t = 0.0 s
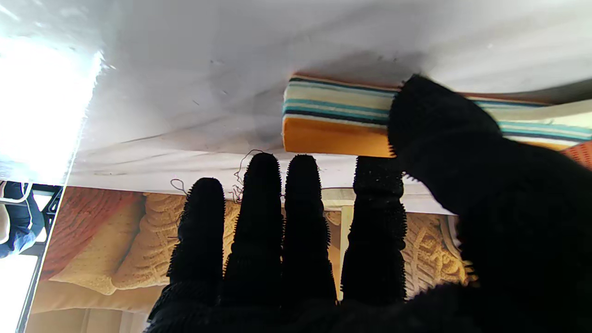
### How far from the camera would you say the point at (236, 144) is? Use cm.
14.4 centimetres

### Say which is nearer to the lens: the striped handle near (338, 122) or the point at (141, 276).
the striped handle near (338, 122)

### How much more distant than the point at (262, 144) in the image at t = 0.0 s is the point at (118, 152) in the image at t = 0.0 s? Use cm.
3.5 centimetres

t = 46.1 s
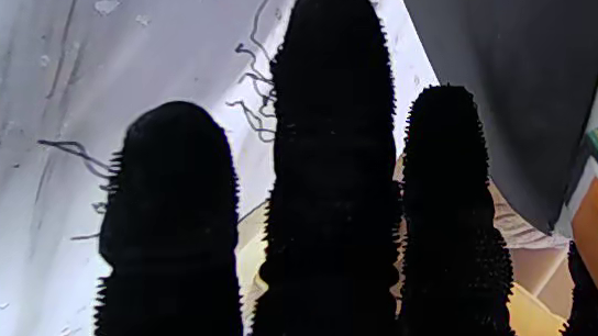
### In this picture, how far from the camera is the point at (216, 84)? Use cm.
23.8 centimetres

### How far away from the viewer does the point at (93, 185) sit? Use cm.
22.7 centimetres

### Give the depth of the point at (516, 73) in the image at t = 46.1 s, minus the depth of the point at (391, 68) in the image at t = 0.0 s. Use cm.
2.4 centimetres

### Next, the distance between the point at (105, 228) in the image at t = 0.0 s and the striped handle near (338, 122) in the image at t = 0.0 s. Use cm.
55.3 centimetres

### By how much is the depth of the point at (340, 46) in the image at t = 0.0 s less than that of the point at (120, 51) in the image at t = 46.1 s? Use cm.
13.0 centimetres

